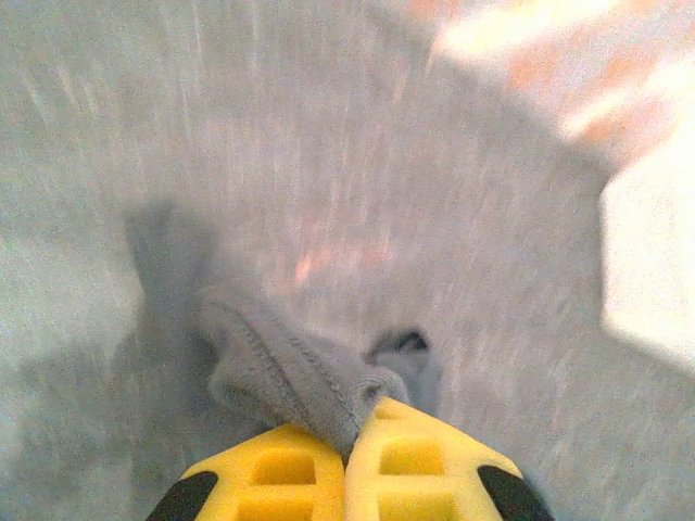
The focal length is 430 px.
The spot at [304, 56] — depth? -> The camera is 33.7 cm from the spot at [304, 56].
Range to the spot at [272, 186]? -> That's 29.8 cm.
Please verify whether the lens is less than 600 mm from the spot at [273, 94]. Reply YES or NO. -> YES.
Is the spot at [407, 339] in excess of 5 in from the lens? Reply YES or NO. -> YES.
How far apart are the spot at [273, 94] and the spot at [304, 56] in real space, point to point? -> It's about 5.0 cm.
